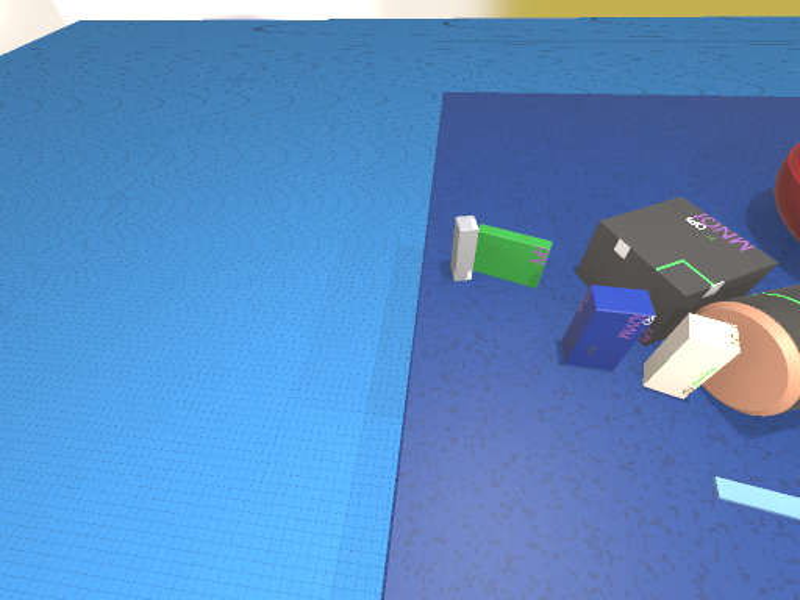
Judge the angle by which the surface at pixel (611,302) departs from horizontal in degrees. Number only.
1
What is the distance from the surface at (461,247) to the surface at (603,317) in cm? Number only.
12
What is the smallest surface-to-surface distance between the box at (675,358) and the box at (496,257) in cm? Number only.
10
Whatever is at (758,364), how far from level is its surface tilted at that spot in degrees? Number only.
90
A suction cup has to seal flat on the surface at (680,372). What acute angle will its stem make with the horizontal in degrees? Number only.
0
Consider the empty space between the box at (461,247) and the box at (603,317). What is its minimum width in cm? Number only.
9
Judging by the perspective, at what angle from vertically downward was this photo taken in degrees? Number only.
40
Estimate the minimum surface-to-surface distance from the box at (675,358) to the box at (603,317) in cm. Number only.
2
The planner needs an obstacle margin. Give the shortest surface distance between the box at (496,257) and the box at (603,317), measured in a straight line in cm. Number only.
6
